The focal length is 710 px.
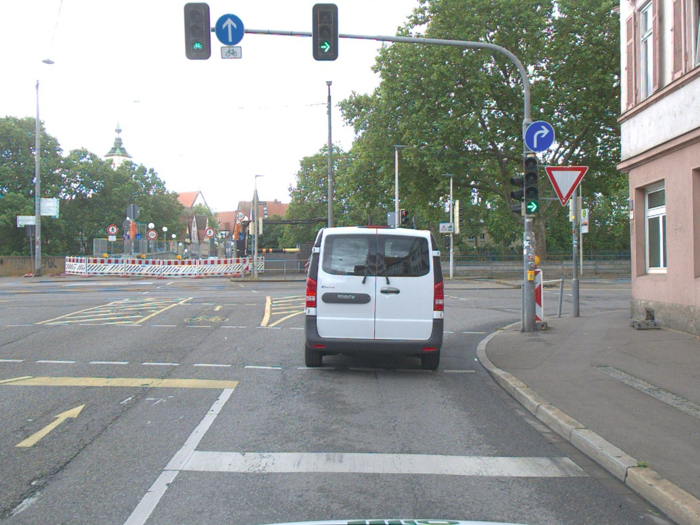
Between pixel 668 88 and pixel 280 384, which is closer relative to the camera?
pixel 280 384

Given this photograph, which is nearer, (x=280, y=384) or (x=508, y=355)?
(x=280, y=384)

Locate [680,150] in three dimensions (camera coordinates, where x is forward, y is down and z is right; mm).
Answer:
(13123, -2002, 6200)

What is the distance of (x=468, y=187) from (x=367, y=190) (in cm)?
691

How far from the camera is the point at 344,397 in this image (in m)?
7.79

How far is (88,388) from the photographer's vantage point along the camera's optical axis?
782cm

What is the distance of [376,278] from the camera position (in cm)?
876

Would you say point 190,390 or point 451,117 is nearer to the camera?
point 190,390

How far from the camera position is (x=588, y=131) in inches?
1634

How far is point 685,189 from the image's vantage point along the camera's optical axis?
12935 millimetres

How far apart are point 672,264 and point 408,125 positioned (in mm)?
26320

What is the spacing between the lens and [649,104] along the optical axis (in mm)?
14408

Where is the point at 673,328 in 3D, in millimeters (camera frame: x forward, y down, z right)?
(13264, 1197, 6144)

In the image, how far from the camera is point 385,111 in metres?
39.4

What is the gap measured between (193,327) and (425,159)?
84.1 ft

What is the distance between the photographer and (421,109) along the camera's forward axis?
38.0 m

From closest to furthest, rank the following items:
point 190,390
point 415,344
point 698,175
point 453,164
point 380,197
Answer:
point 190,390
point 415,344
point 698,175
point 453,164
point 380,197

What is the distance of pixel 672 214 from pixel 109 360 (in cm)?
1049

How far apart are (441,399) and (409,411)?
80cm

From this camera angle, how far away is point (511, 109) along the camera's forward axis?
40.1 m

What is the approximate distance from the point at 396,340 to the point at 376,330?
0.90ft

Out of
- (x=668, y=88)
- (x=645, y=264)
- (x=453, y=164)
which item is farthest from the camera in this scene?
(x=453, y=164)

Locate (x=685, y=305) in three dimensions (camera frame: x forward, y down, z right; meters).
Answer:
(12.95, 0.76, 6.22)
